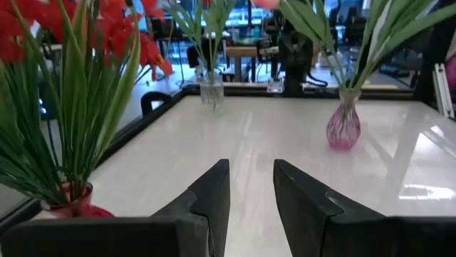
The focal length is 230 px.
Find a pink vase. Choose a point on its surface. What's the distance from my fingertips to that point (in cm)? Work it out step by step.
Where the fingertips would meet: pixel (251, 171), depth ≈ 11.0 cm
Pink vase: pixel (344, 126), depth ≈ 42.0 cm
Ahead = object depth - fingertip depth = 42.0 - 11.0 = 31.0 cm
Right of the fingertips ≈ 19.8 cm
Down from the fingertips ≈ -2.8 cm
Distance = √(ahead² + right² + down²) = √(31.0² + 19.8² + (-2.8)²) = 36.9 cm
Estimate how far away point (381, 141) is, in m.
0.463
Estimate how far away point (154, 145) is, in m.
0.490
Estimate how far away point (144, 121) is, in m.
0.574
